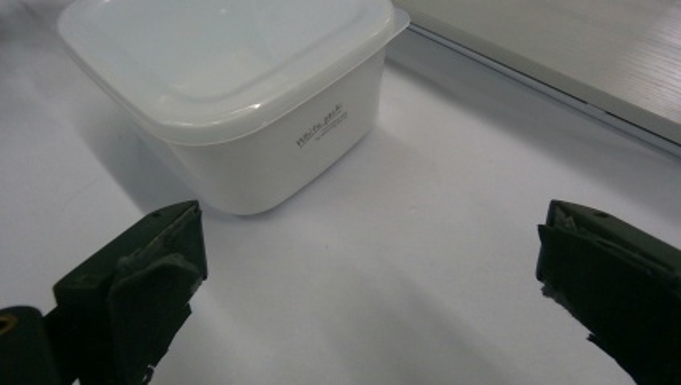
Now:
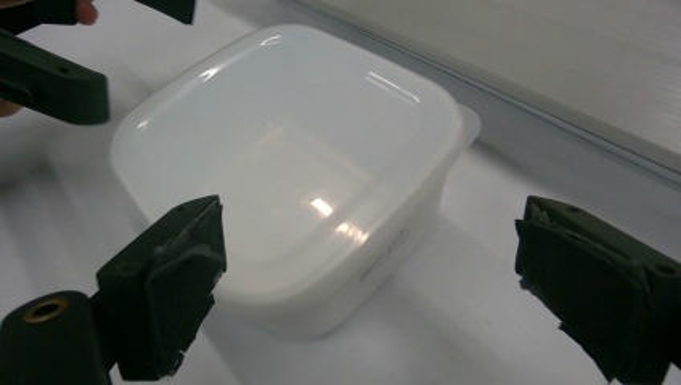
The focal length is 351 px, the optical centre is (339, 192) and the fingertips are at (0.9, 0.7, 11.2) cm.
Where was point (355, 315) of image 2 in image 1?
[295, 200]
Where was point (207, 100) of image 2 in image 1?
out of view
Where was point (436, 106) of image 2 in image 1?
[371, 3]
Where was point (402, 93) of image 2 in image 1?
out of view
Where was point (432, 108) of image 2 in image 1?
[368, 3]
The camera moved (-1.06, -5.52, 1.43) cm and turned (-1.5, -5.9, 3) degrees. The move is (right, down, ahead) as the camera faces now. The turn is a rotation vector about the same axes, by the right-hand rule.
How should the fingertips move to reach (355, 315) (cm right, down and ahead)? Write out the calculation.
Same point in image 1: (295, 200)
Lens distortion: small
Corrected for the turn = (295, 200) rotated by (1.5, 5.9, -3) degrees = (332, 192)
Parallax in y = 192 - 315 = -123 px
Pixels from centre = 192 - 192 = 0 px
Depth = (focal length × move down - pixels from centre × move ahead) / parallax = (351 × (-5.52) - 0 × 1.43) / (-123) = (-1937.52 - 0) / (-123) = -1937.52 / (-123) = 15.8 cm
Right of the camera = (x - centre x) × depth / focal length = (355 - 339) × 15.8 / 351 = 0.7 cm
Down from the camera = (y - centre y) × depth / focal length = (315 - 192) × 15.8 / 351 = 5.5 cm
From the fingertips = (right, down, depth) - fingertips = (0.7, 5.5, 15.8) - (0.9, 0.7, 11.2) = (-0.2, 4.8, 4.6) cm
Between the fingers? no
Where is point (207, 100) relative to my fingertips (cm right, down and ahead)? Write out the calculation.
Same point in image 1: out of view, so can't triangulate
Depth by eye ≈ 15.5 cm
Right of the camera = (x - centre x) × depth / focal length = (207 - 339) × 15.5 / 351 = -5.8 cm
Down from the camera = (y - centre y) × depth / focal length = (100 - 192) × 15.5 / 351 = -4.1 cm
From the fingertips = (right, down, depth) - fingertips = (-5.8, -4.1, 15.5) - (0.9, 0.7, 11.2) = (-6.7, -4.8, 4.3) cm
Between the fingers? no
